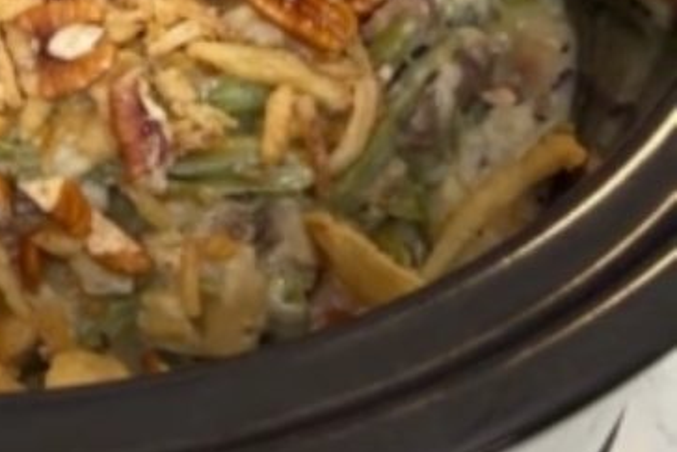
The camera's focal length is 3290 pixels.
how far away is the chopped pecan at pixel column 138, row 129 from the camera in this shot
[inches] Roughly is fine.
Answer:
29 inches
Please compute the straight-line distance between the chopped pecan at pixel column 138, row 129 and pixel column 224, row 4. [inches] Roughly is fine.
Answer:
2 inches
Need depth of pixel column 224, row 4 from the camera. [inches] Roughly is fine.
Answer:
30 inches
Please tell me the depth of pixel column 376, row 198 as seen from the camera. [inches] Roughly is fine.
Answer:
29 inches
